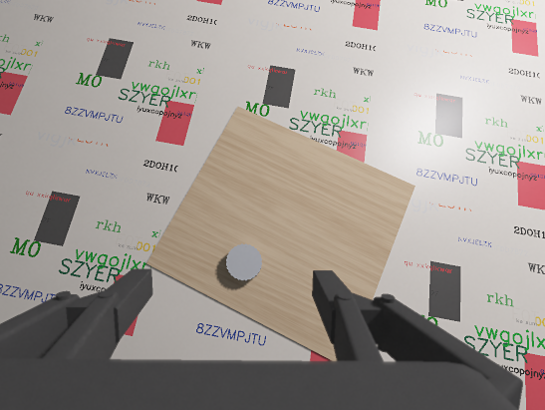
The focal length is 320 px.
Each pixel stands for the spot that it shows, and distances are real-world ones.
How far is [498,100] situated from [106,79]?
0.61 metres

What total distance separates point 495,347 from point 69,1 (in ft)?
2.69

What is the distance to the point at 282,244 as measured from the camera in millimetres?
437

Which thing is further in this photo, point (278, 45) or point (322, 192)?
point (278, 45)

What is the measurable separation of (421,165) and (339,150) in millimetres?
123

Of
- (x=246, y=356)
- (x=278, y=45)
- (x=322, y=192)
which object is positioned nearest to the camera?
(x=246, y=356)

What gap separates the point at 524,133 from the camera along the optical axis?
0.51 meters

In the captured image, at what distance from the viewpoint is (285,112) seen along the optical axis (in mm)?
494

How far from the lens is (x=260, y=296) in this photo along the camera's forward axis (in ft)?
1.37

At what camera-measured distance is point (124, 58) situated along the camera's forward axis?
0.50m

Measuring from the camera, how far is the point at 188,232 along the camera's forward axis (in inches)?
17.00

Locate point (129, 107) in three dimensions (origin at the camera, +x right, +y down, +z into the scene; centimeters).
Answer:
(-21.8, -14.8, 47.9)

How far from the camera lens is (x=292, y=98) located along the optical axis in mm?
502

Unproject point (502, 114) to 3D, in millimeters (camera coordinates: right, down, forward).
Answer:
(355, -140, 519)

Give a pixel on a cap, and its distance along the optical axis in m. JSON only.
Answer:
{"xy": [244, 261], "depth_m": 0.413}

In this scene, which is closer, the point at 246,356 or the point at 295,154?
the point at 246,356

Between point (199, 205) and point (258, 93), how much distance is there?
0.657ft

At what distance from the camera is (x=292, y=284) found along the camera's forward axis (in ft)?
1.39
